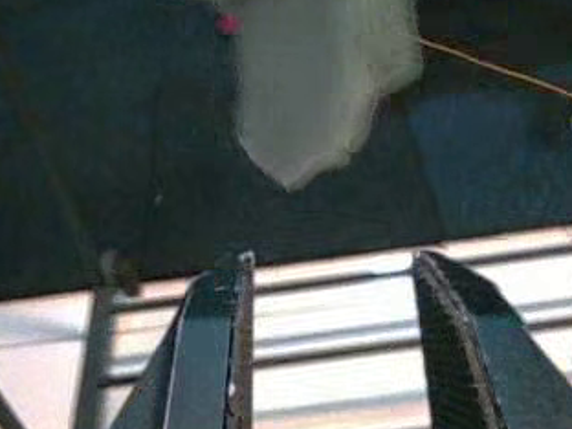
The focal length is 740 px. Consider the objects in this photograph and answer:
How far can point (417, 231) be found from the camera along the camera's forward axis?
41.52 inches

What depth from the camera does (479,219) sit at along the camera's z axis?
1.04 m

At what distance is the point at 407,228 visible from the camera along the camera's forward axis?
1.06 m

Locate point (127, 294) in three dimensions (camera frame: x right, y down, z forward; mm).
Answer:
(-228, 113, 1062)

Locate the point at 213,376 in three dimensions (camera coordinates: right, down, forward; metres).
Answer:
(-0.008, 0.018, 0.082)

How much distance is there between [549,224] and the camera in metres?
1.02

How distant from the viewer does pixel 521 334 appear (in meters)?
0.09

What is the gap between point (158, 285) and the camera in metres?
1.07

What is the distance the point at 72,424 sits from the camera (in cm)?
87.3

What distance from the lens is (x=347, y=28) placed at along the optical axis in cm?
38.2

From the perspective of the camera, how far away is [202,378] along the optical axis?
8.1 centimetres
